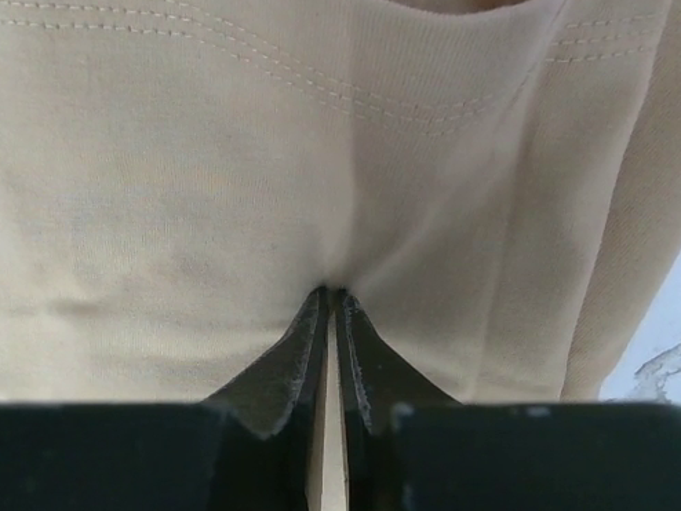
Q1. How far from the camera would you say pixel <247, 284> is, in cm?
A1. Estimated at 14.0 cm.

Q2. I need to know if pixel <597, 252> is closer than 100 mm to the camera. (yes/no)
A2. no

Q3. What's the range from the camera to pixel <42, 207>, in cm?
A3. It's about 13.1 cm away.

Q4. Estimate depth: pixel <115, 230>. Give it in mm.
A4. Maybe 133 mm.

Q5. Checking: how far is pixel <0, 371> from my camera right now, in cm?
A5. Looks like 15.4 cm.

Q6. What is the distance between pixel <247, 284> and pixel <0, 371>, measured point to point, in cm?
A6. Straight line: 7.9 cm.

